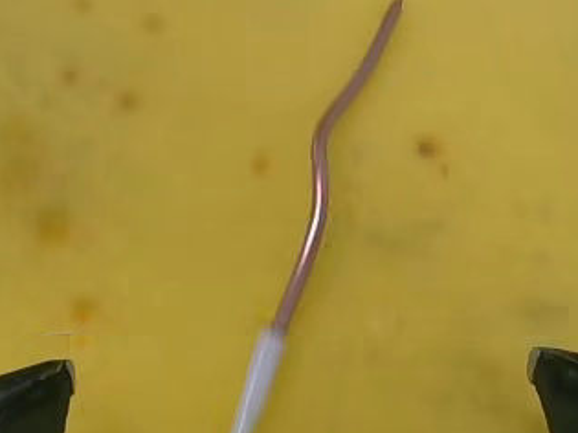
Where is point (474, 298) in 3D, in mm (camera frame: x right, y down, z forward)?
(37, 17, 144)

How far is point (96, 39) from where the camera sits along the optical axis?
0.177 m

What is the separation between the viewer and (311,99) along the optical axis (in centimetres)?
16.9

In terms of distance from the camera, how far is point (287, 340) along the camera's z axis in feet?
0.442

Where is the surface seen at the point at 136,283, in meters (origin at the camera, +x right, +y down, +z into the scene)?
(-0.030, 0.013, 0.140)

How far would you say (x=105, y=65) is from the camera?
0.565 ft

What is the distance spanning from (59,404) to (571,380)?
0.227 ft

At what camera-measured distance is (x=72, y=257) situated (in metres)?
0.143

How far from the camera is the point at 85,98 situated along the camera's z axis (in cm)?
16.6

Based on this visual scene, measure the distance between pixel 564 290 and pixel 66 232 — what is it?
102 millimetres

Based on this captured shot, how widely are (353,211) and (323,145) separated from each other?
0.017 meters

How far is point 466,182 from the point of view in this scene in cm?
16.0

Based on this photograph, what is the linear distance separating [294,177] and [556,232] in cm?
5.6

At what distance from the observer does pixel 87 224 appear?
14.7 centimetres

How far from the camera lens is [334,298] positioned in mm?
141

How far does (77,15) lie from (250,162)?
62 mm

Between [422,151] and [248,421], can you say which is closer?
[248,421]

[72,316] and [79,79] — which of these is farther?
[79,79]

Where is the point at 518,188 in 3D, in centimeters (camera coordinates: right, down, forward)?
(4.9, -0.6, 16.0)
